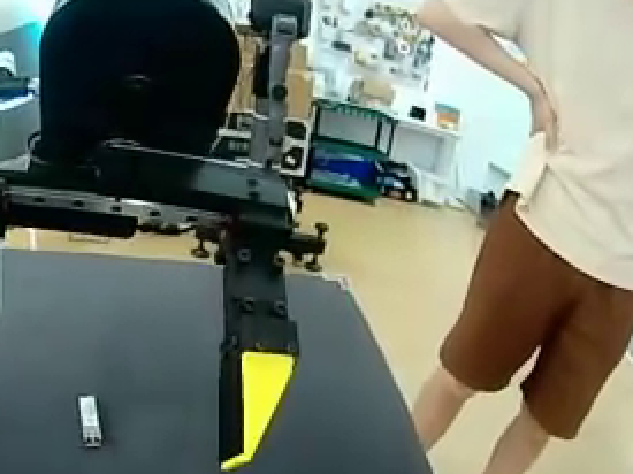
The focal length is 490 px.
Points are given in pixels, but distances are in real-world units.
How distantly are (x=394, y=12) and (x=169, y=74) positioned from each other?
446.4cm

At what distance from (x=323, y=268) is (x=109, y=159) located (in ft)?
7.896

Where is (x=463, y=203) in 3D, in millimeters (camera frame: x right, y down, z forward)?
(1494, -381, 4723)

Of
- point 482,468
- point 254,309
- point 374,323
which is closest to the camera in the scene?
point 254,309

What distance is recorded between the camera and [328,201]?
12.036ft

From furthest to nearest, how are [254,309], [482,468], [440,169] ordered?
[440,169] > [482,468] > [254,309]

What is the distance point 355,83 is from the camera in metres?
4.222

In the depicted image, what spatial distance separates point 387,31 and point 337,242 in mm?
2318

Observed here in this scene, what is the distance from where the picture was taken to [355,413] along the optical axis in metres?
0.459

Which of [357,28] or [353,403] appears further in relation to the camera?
[357,28]

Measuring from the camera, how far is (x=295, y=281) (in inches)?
26.69

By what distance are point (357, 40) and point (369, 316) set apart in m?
2.801

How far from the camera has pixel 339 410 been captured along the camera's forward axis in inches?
17.96

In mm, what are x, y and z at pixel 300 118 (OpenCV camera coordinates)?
(-71, -845, 3452)

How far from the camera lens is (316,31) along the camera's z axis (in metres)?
3.944

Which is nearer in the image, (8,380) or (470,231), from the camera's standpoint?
(8,380)

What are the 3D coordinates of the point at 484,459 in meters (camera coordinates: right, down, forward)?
(0.657, 0.714, 1.547)

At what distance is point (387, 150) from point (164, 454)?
413.6 cm

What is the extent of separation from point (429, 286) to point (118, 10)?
8.885ft

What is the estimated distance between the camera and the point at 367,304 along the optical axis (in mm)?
2316

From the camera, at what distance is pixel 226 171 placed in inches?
7.59

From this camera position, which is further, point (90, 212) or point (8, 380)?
point (8, 380)

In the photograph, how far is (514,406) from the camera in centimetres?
189.4
